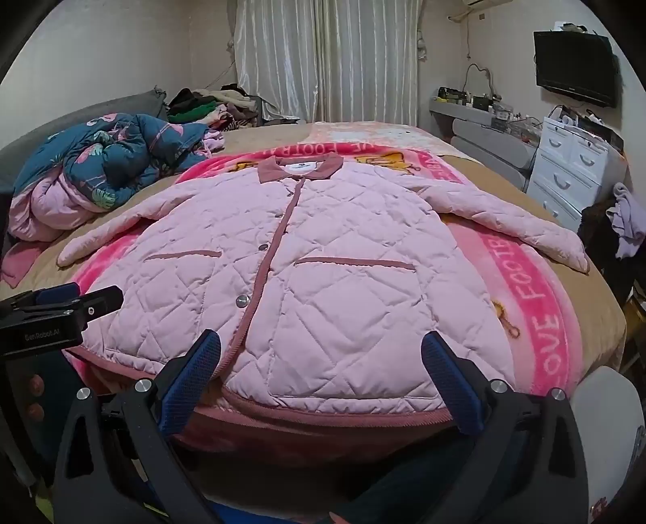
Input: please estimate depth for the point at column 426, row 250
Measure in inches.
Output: The point at column 426, row 250 sits about 12.0 inches away.
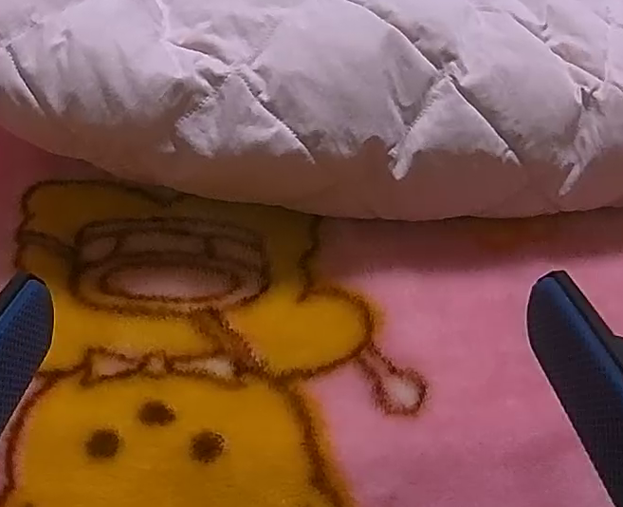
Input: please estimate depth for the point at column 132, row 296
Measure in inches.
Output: The point at column 132, row 296 sits about 10.3 inches away.
